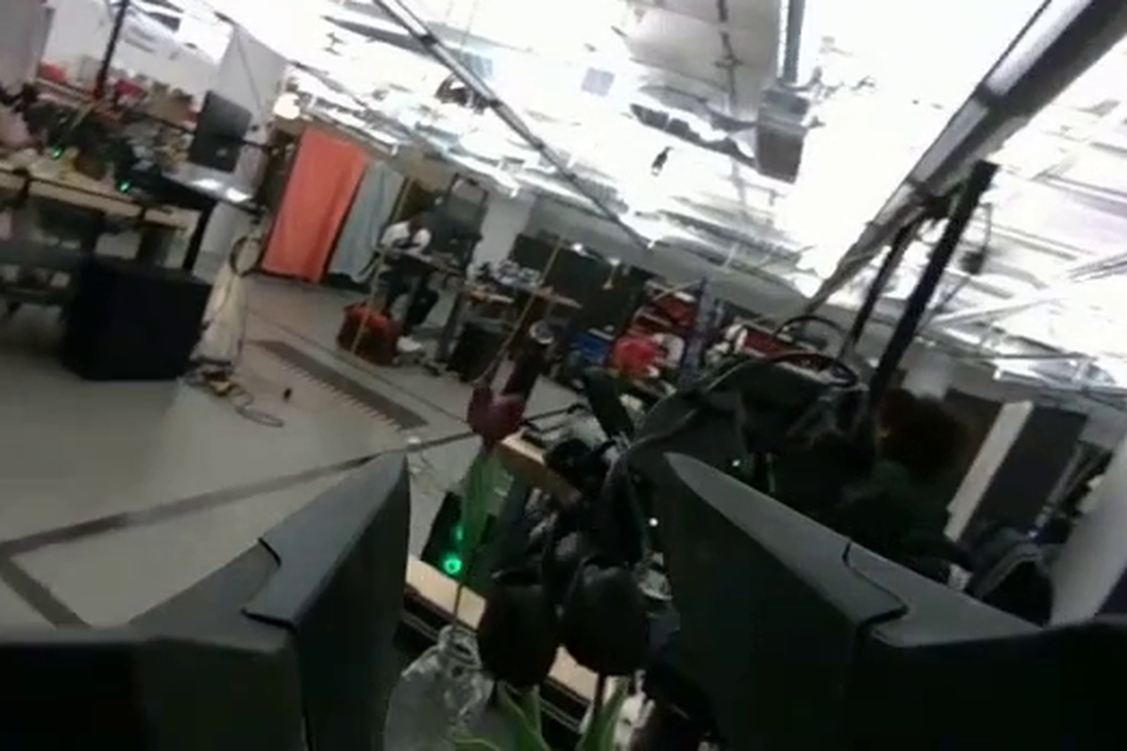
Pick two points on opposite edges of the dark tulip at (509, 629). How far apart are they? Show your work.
True size: about 3.3 cm
Endpoints: (478, 629), (555, 629)
Apparent size = 555 - 478 = 77 px
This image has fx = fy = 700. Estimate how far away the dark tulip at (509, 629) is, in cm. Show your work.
Depth = focal length * true size / apparent size = 700 * 3.3 / 77 = 30.0 cm
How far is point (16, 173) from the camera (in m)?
2.943
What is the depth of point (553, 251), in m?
5.520
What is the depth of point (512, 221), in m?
5.641
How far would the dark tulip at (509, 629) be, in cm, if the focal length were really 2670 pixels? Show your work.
Depth = focal length * true size / apparent size = 2670 * 3.3 / 77 = 114.4 cm
